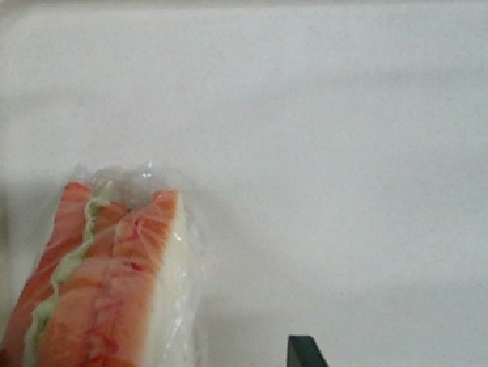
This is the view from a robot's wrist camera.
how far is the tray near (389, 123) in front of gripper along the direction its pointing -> 74 mm
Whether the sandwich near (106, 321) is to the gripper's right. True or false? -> false
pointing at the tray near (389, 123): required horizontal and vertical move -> right: 104 mm, up: 67 mm
